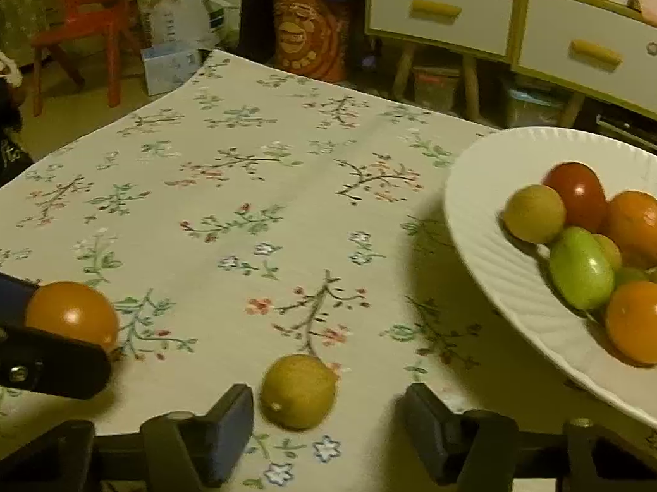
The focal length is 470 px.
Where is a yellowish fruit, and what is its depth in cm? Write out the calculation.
Position in the image: (298, 391)
Endpoints: (292, 430), (304, 354)
Size in pixels = √((304 − 292)² + (430 − 354)²) = 77 px
Actual size ≈ 2.6 cm
Depth = focal length × actual size / size in pixels = 470 × 2.6 / 77 = 15.9 cm
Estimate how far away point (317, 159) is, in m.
0.287
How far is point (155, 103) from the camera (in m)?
0.374
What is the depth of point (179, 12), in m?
1.296
